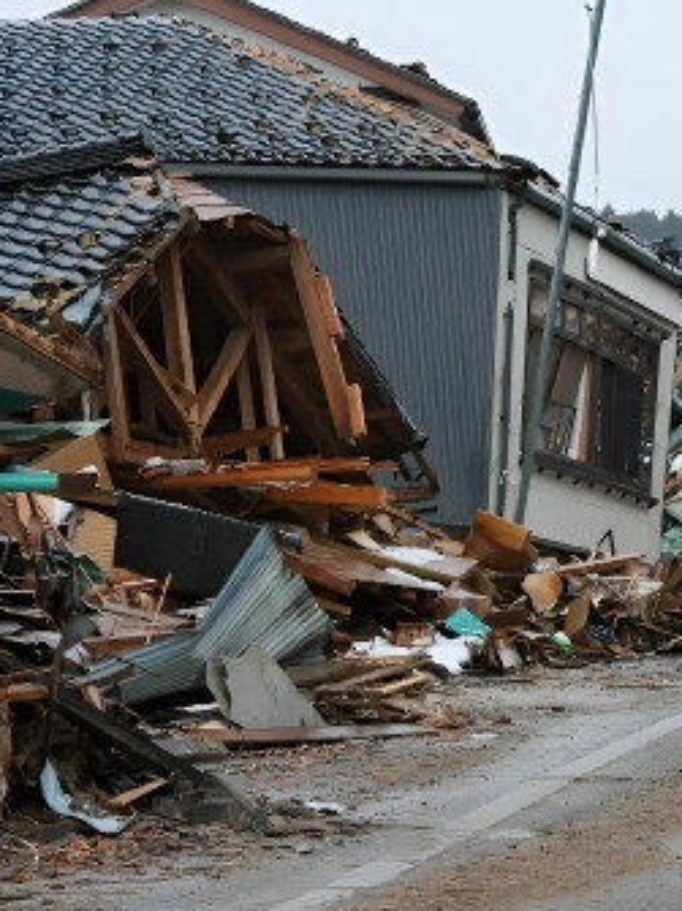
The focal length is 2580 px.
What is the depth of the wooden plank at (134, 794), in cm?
1031.2
